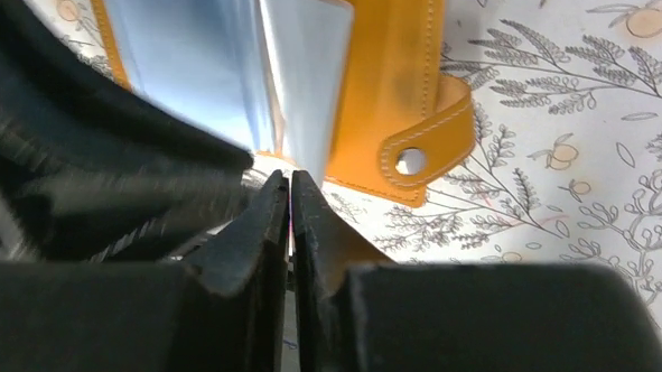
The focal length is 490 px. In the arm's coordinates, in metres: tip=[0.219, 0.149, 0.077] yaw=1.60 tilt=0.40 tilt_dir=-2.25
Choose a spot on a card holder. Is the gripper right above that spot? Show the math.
Card holder: pixel (404, 108)
Going straight down, the gripper lands at: (327, 101)
Offset right in the picture ≈ 0.029 m
Offset up in the picture ≈ 0.004 m
Picture right, in the arm's axes = (cos(yaw), sin(yaw)) = (cos(1.60), sin(1.60)) = (-0.029, 1.000)
Picture up, in the arm's axes = (-sin(yaw), cos(yaw)) = (-1.000, -0.029)
Move = offset right × picture right + offset up × picture up = 0.029 × (-0.029, 1.000) + 0.004 × (-1.000, -0.029) = (-0.005, 0.029) m
Target = tip + move = (0.219, 0.149) + (-0.005, 0.029) = (0.214, 0.178) m
Length of the move = √((-0.005)² + 0.029²) = 0.029 m
Lined up (within 0.02 m)? 0.029 ≥ 0.02, so no
